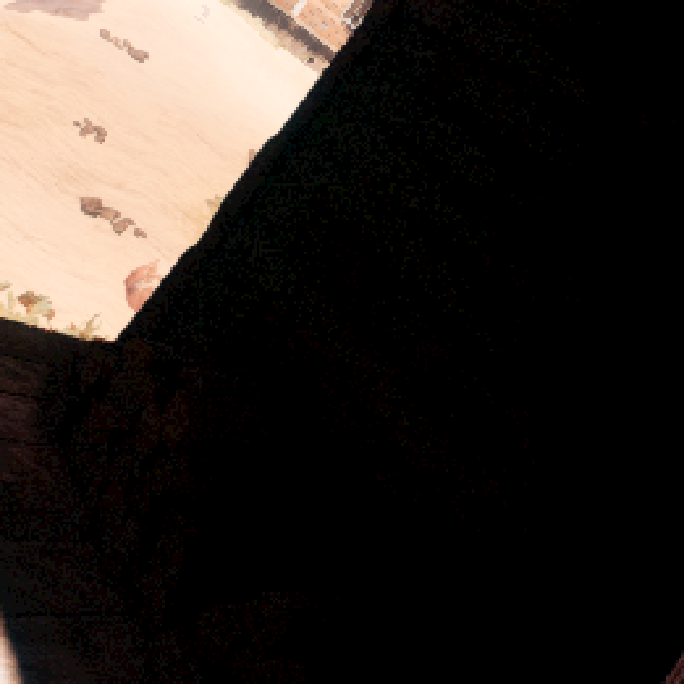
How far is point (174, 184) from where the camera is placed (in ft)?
35.7

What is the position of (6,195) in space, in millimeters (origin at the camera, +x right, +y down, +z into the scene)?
(-2936, -1403, 7899)

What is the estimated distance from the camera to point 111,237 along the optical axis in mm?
8675

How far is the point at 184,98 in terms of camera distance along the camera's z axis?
1381 cm

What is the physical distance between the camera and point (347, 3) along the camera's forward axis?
24.9m

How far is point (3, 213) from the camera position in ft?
24.6

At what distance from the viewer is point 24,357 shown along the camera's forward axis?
11.2 ft

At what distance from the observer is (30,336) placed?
3576mm

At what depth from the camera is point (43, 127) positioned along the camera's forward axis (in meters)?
9.92

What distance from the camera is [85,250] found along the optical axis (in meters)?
7.98

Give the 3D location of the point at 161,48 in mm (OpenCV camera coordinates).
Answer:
(-3208, -5346, 14907)

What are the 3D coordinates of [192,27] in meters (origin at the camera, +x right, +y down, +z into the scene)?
(-2.99, -6.41, 16.56)
